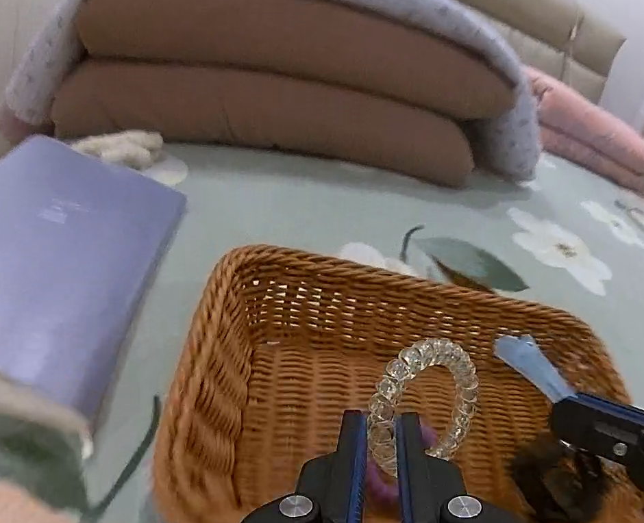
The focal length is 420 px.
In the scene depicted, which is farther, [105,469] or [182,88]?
[182,88]

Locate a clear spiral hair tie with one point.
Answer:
(428, 385)

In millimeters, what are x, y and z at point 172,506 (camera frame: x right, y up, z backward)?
(-61, -91, -136)

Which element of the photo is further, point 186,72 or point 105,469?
point 186,72

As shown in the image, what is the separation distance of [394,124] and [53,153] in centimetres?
43.3

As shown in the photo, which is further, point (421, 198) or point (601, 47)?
point (601, 47)

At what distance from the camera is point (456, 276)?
0.427m

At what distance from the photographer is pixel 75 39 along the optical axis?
0.428 meters

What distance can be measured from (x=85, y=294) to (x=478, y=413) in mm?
278

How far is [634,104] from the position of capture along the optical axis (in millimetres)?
1791

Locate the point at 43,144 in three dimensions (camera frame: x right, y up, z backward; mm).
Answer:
(-278, 123, -342)

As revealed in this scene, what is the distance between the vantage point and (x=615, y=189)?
114.1 cm

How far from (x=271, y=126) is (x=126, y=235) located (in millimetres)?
281

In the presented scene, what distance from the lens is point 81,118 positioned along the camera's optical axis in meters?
0.470

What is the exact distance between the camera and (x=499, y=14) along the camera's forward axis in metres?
1.421

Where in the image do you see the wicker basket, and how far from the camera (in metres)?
(283,352), 0.278 metres

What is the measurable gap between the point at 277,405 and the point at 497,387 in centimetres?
16.5

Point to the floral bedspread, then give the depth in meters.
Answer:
[565,228], 0.657 meters

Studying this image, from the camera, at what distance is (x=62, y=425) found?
0.198m

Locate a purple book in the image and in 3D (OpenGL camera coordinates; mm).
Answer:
(29, 263), at (-202, 6, -240)

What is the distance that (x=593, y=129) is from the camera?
1117 mm
